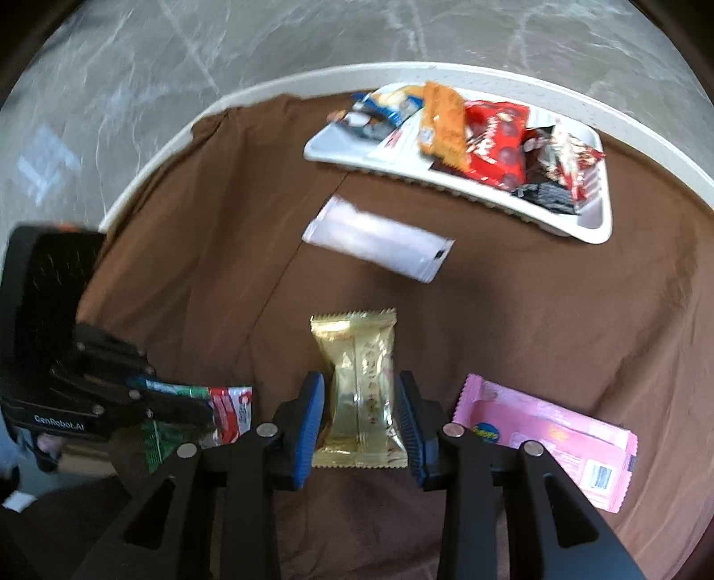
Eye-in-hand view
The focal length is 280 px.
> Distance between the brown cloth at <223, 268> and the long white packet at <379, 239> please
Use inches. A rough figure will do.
6in
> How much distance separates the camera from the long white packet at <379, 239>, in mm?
190mm
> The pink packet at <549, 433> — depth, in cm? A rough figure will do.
10cm
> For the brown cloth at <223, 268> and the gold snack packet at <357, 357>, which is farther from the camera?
the brown cloth
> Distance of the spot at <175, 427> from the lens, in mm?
123mm
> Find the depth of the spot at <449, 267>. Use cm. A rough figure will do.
18cm
